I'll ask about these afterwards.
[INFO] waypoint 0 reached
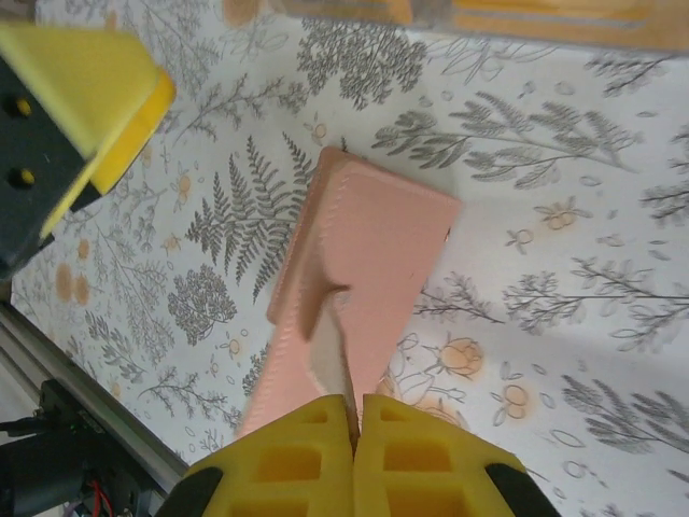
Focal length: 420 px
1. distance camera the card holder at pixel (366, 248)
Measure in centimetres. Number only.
15.3
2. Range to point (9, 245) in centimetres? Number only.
10.8
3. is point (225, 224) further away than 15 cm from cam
Yes
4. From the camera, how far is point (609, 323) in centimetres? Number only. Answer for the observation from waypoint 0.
15.1
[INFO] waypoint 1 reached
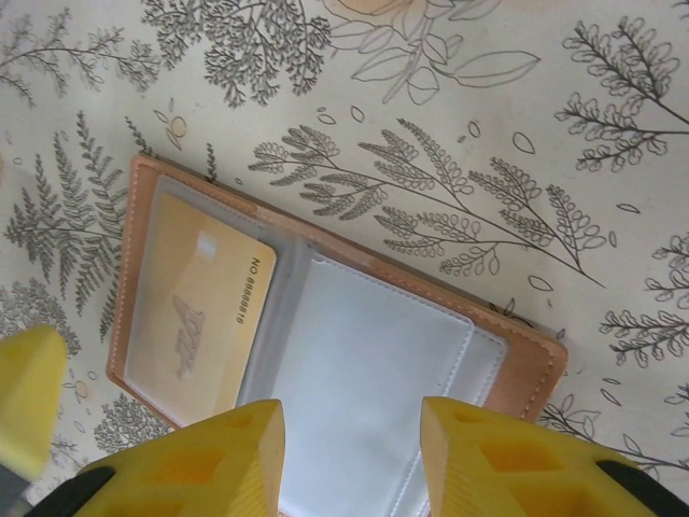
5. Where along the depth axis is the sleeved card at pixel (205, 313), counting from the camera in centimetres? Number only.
15.6
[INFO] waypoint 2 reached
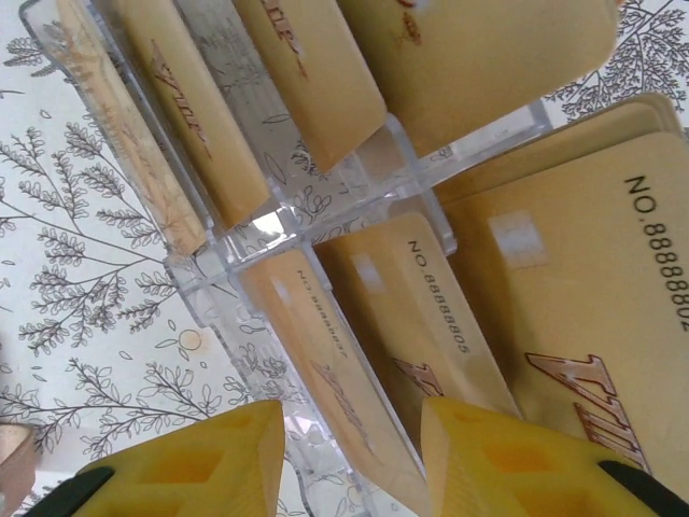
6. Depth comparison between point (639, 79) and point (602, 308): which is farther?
point (639, 79)
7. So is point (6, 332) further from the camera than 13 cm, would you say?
Yes
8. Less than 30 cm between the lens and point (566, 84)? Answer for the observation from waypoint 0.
Yes
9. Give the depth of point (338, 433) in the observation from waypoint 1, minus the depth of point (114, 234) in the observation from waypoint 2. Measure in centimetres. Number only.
-2.7
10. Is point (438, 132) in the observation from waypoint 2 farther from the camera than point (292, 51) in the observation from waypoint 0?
No
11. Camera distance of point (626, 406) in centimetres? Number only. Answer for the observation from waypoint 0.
14.8
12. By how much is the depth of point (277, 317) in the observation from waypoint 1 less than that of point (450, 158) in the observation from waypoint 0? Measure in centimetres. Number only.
4.1
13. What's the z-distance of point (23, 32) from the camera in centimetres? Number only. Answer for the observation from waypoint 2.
15.4
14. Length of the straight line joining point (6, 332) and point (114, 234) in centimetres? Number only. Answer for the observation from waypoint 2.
6.2
